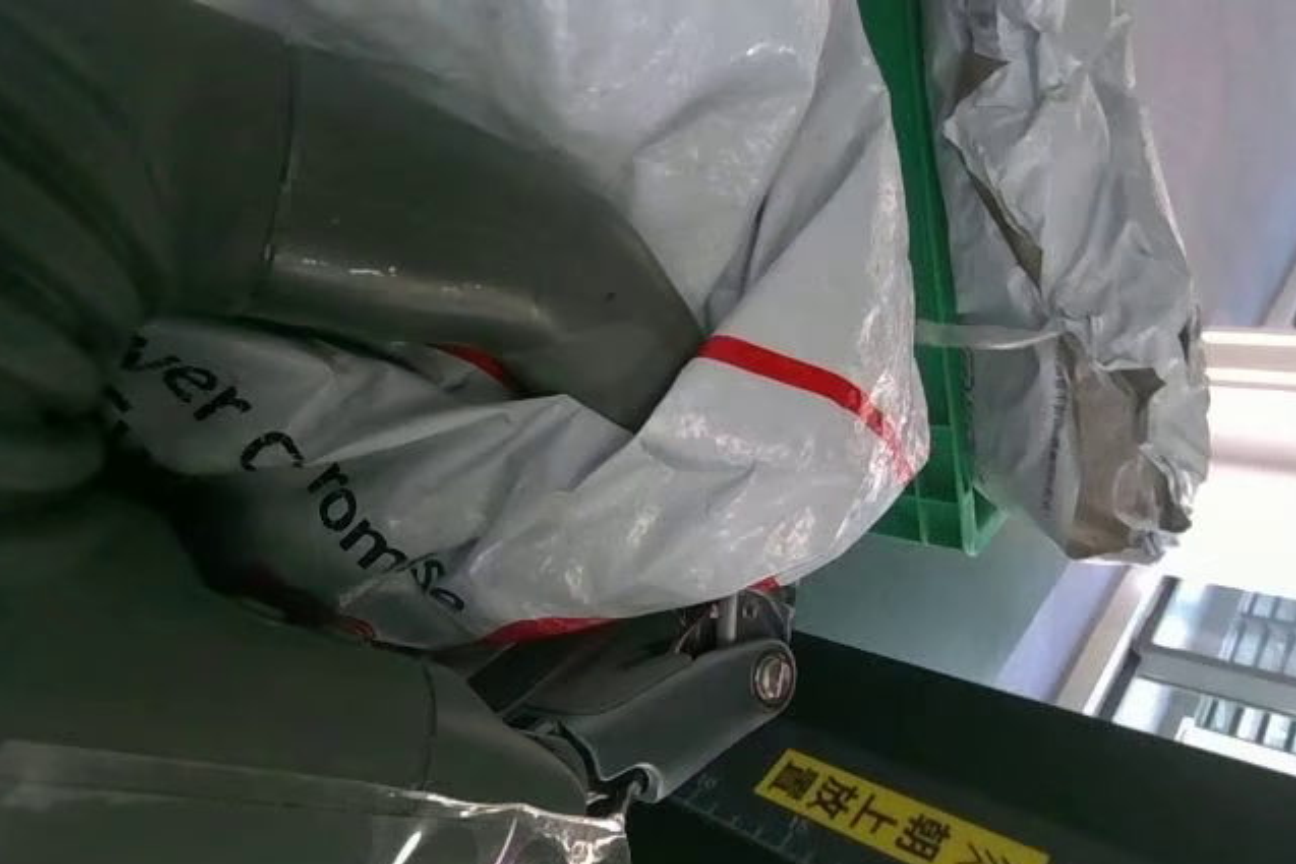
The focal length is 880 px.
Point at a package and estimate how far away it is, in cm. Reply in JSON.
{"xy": [1089, 405], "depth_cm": 37.0}
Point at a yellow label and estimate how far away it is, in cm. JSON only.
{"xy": [873, 814], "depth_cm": 27.1}
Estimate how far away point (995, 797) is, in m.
0.265
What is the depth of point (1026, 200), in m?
0.351
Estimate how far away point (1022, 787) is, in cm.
26.5
